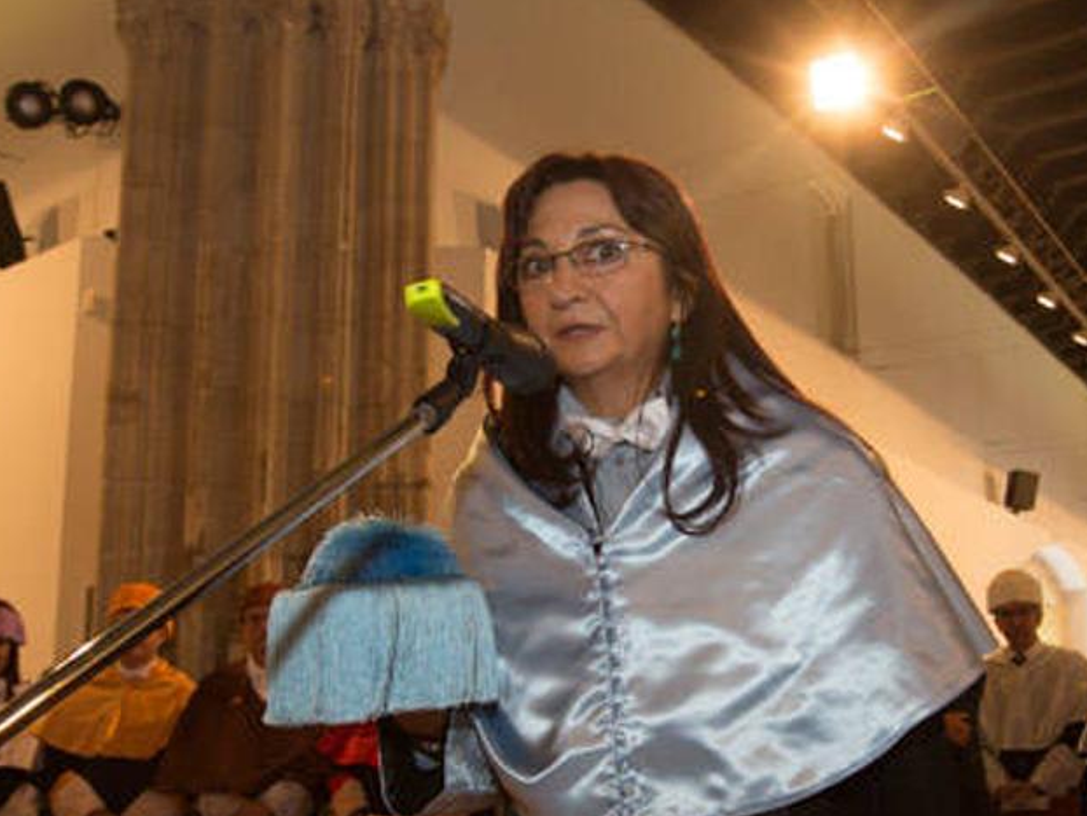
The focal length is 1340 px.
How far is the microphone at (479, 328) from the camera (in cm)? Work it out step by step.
Opposite edges: (403, 289), (551, 387)
Actual span across the line of sight ≈ 15.6 cm
Span in pixels = √((551 − 403)² + (387 − 289)²) = 178 px
Distance from the camera = focal length × actual span / span in pixels = 1340 × 15.6 / 178 = 117.4 cm
